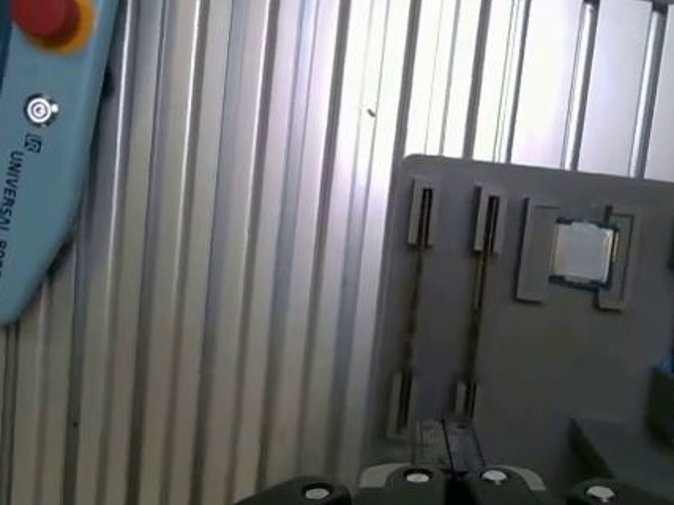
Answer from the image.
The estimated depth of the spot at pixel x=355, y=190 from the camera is 36.5 cm.
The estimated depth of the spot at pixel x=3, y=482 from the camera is 40.9 cm.
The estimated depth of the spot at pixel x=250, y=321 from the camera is 37.8 cm.
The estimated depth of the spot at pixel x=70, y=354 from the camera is 39.2 cm.
